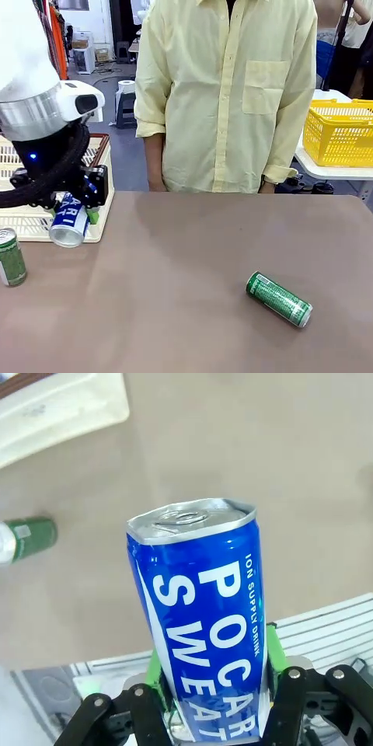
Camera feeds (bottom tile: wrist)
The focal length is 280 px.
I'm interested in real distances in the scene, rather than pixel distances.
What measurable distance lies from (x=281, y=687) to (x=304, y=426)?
0.396m

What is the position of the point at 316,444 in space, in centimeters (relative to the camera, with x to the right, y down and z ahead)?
(19.3, -17.6, 37.3)

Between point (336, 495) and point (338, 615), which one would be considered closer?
point (336, 495)

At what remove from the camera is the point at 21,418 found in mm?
349

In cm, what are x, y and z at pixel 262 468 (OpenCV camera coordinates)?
(10.7, -13.1, 38.2)

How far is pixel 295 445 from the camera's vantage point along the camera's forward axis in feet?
1.226

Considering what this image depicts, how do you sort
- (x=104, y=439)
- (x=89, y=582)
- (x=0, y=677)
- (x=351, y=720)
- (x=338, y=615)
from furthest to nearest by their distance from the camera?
(x=0, y=677)
(x=338, y=615)
(x=89, y=582)
(x=104, y=439)
(x=351, y=720)

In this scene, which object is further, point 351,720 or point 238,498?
point 238,498

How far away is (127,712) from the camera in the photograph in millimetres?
97

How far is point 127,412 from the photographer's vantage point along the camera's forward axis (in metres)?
0.357

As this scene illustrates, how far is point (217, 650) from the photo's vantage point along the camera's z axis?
4.06 inches

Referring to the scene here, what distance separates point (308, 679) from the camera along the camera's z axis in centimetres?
9.8

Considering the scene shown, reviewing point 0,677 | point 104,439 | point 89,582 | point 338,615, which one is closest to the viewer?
point 104,439

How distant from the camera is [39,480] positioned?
379 mm

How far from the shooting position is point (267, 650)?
0.398 feet

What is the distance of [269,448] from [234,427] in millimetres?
60

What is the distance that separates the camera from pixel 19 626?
0.430 meters

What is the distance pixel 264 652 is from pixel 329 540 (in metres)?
0.356

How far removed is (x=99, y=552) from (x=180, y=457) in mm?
180

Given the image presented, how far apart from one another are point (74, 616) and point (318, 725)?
722 millimetres

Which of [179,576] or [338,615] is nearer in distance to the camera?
[179,576]

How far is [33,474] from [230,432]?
300 mm

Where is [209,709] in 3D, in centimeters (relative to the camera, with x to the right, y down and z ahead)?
(0.9, 6.7, 11.3)
